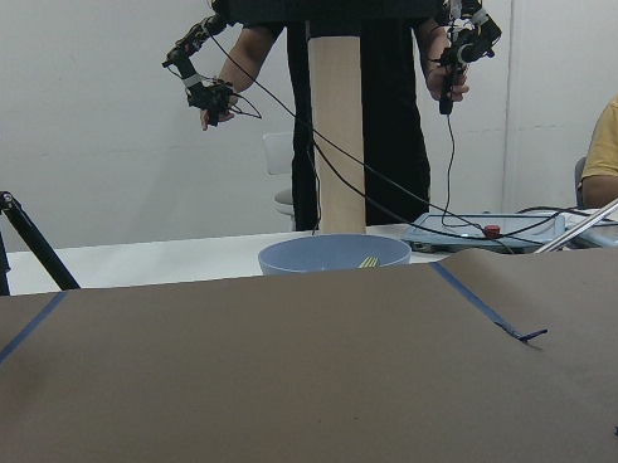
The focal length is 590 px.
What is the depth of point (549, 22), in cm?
240.0
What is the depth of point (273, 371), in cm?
41.7
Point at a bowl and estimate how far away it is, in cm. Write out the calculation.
Pixel: (339, 251)
Edge pixels: (258, 258), (408, 245)
Span in the image = √((408 − 258)² + (258 − 245)²) = 151 px
Actual span ≈ 19.9 cm
Distance from the camera = focal length × actual span / span in the image = 590 × 19.9 / 151 = 77.8 cm
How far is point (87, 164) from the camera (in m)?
2.283
